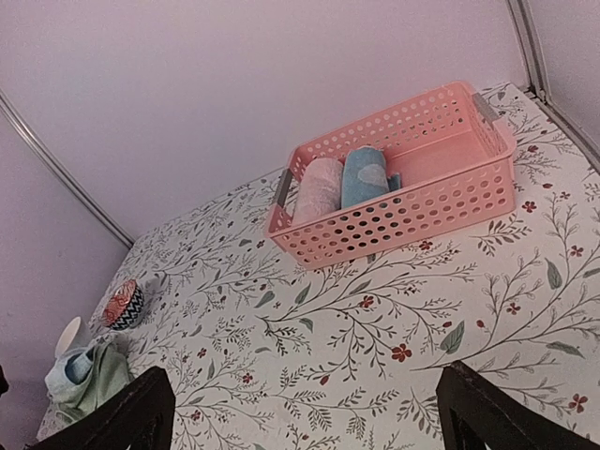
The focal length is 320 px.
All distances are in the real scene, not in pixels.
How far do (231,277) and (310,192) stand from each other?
19.6 cm

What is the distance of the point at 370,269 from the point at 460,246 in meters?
0.11

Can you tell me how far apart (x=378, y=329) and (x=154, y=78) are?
2.078 ft

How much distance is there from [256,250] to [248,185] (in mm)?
258

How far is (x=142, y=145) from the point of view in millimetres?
711

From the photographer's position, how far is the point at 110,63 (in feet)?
1.84

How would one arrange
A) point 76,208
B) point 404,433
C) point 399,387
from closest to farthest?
point 404,433
point 399,387
point 76,208

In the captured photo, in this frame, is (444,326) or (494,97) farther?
(494,97)

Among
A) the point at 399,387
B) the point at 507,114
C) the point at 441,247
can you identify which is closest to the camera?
the point at 399,387

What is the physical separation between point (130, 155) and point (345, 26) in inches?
23.74

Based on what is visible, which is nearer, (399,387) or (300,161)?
(399,387)

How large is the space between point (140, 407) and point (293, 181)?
0.56m

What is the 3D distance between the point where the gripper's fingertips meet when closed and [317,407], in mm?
214

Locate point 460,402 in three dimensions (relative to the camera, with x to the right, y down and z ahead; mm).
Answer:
(49, 55, 80)

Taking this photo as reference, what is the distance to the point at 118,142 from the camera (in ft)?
2.34

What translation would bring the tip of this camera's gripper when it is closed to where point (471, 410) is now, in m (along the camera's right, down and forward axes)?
(0.048, 0.002, -0.020)

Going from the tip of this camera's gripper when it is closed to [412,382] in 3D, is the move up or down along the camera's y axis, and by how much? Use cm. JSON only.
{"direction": "down", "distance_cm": 8.3}

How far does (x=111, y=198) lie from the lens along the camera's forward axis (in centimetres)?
86.3

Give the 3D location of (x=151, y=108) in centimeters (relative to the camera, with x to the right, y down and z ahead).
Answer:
(-33.9, -25.9, 63.5)

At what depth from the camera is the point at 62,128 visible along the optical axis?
0.70 metres

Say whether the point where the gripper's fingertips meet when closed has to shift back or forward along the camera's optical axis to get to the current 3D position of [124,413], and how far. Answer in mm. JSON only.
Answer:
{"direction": "back", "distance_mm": 28}

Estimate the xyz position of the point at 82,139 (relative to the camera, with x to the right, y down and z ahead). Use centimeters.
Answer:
(-60.3, -23.1, 71.9)

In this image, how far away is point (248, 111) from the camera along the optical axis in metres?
0.61

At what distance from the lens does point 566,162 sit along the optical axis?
11.20 inches

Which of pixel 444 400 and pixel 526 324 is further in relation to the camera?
pixel 526 324

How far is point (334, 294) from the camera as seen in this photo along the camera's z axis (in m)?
0.36

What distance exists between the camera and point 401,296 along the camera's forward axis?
12.16 inches
